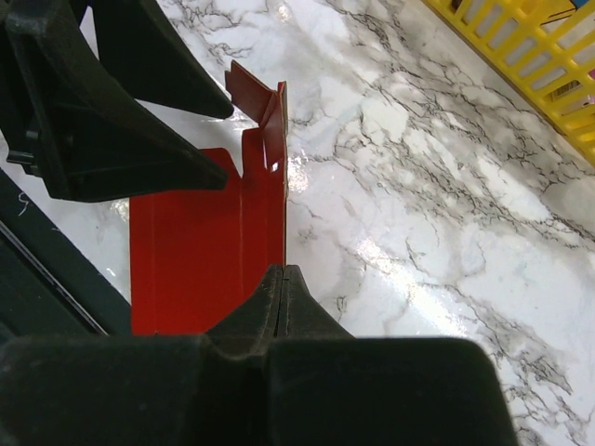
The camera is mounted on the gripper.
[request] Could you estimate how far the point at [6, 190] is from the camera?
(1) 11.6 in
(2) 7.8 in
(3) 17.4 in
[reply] (1) 11.6 in
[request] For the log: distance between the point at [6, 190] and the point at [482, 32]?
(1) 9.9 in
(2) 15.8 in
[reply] (2) 15.8 in
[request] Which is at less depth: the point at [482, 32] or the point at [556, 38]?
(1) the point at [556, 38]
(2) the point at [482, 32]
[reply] (1) the point at [556, 38]
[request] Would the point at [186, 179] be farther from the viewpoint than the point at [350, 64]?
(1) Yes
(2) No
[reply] (2) No
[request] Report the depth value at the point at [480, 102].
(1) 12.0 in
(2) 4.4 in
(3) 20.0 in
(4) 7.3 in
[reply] (1) 12.0 in
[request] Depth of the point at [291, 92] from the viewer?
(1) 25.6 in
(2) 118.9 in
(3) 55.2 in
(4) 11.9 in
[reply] (4) 11.9 in
